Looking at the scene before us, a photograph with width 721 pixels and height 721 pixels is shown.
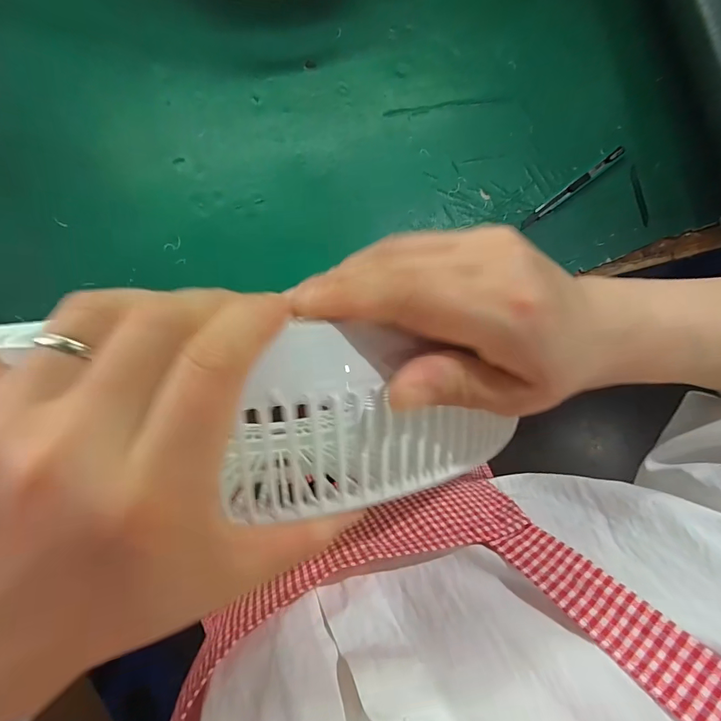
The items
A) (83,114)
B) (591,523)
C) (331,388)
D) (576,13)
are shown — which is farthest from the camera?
(576,13)

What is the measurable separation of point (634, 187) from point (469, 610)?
1.881 ft

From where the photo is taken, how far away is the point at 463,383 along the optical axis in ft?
0.472

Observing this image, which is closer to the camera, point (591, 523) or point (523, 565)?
point (523, 565)

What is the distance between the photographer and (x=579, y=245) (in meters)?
0.510

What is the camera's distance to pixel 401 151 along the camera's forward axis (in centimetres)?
50.0

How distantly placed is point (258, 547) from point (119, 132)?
20.56 inches

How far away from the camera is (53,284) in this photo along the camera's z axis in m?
0.451

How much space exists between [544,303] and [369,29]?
1.761ft

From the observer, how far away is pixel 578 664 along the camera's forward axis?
0.499 feet

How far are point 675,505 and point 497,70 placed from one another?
0.539 metres

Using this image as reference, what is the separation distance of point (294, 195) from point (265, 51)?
18.7cm

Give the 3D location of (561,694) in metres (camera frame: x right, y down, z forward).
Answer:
(0.072, 0.120, 0.148)

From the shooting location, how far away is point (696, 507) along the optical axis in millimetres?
187

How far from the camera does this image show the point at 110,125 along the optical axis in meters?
0.468

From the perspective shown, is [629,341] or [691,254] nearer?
[629,341]

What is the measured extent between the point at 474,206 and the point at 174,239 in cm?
35.8

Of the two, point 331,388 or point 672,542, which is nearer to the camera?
point 331,388

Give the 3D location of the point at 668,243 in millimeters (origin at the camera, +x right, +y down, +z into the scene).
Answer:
(394, -150, 527)

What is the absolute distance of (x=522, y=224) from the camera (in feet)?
1.673

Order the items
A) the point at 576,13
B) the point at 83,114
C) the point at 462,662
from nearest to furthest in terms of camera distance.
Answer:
the point at 462,662, the point at 83,114, the point at 576,13

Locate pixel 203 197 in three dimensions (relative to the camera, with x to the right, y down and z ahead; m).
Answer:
(-0.181, -0.189, 0.476)

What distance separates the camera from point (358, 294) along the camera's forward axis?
0.136 meters
